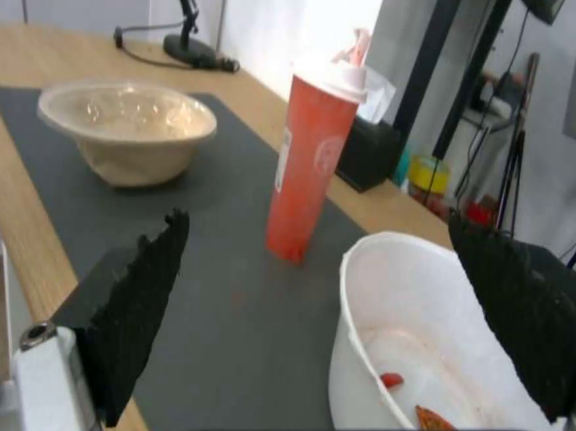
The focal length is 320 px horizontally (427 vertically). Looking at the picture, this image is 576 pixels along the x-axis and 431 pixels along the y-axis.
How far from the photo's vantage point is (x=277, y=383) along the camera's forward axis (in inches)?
11.51

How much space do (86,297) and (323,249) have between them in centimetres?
39.7

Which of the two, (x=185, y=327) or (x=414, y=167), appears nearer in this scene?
(x=185, y=327)

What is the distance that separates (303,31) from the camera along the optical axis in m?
0.861

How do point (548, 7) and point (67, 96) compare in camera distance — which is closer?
point (67, 96)

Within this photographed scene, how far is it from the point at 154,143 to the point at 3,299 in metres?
1.151

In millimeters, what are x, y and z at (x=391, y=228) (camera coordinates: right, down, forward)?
(188, 18, 573)

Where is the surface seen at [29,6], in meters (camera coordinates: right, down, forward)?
(-0.780, -0.474, 0.977)

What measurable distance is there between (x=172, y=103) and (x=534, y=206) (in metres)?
2.778

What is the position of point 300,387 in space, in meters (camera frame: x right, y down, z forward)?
(0.011, 0.122, 0.297)

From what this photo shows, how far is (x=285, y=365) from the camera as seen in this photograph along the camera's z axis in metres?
0.308

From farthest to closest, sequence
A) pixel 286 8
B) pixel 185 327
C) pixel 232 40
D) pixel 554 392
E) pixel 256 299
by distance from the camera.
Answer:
pixel 232 40 → pixel 286 8 → pixel 256 299 → pixel 185 327 → pixel 554 392

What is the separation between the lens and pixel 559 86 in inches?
85.43

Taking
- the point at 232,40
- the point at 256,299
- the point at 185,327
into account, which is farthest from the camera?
the point at 232,40

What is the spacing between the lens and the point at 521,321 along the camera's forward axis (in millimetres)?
88

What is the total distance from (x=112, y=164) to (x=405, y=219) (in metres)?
0.501

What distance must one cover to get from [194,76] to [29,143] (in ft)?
1.449

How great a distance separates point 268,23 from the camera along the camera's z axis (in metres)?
0.936

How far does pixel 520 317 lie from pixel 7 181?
48.6cm

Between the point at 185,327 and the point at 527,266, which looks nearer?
the point at 527,266

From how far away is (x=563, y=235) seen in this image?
7.409 ft

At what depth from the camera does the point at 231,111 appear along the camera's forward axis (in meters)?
0.726

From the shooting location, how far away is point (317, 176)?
363 millimetres
